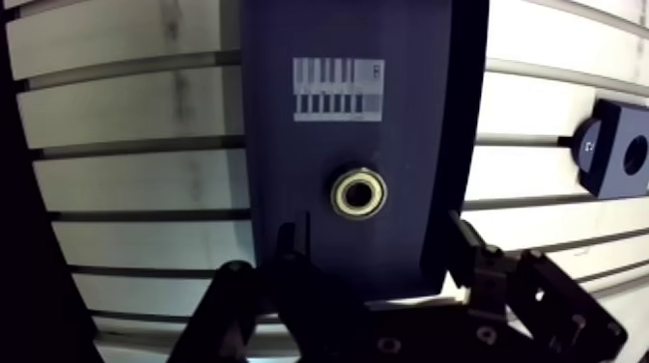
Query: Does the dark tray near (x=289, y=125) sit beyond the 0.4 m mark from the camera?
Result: No
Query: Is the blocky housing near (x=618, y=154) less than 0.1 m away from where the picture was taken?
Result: No
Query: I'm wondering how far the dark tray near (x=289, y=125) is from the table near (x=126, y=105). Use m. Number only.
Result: 0.101
